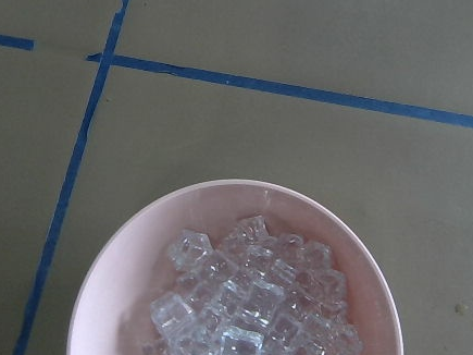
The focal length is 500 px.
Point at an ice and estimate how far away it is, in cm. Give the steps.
Pixel: (241, 345)
Edges: (222, 345), (258, 353)
Size in pixels = √((258 − 222)² + (353 − 345)²) = 37 px
Physical size ≈ 2.4 cm
Depth = focal length × physical size / size in pixels = 500 × 2.4 / 37 = 32.4 cm
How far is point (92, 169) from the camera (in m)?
0.432
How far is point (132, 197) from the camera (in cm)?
42.3
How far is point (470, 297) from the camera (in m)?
0.384
